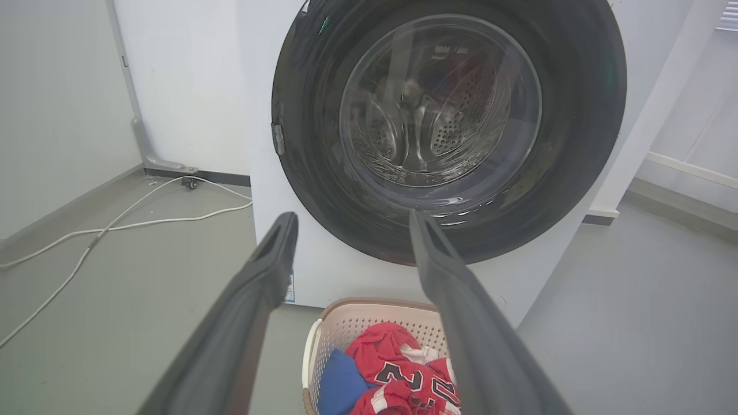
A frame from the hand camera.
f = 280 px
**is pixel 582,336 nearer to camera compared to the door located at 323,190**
no

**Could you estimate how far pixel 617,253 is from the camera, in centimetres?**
102.8 cm

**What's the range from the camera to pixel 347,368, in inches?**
20.5 in

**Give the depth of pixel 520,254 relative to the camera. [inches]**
21.9 in

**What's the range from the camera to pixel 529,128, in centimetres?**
43.3 cm

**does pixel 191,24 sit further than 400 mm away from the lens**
yes

